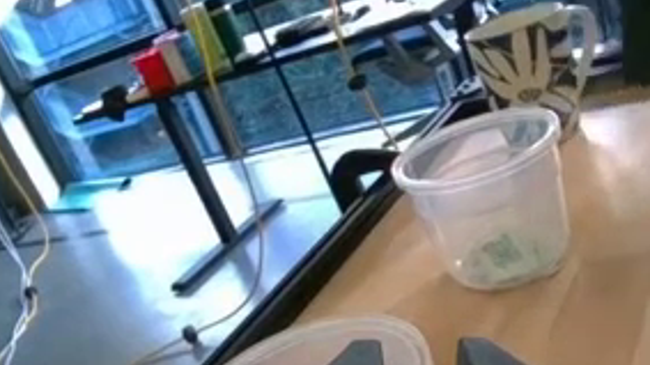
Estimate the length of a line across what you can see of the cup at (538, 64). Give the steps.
True size ≈ 10.4 cm
Endpoints: (470, 49), (588, 76)
Apparent size = √((588 − 470)² + (76 − 49)²) = 121 px
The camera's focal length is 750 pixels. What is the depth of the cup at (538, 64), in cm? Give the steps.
Depth = focal length × true size / apparent size = 750 × 10.4 / 121 = 64.5 cm
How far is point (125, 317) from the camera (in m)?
3.054
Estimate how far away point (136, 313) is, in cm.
306.3
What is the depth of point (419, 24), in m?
2.085
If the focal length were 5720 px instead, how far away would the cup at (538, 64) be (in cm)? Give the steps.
Depth = focal length × true size / apparent size = 5720 × 10.4 / 121 = 491.6 cm
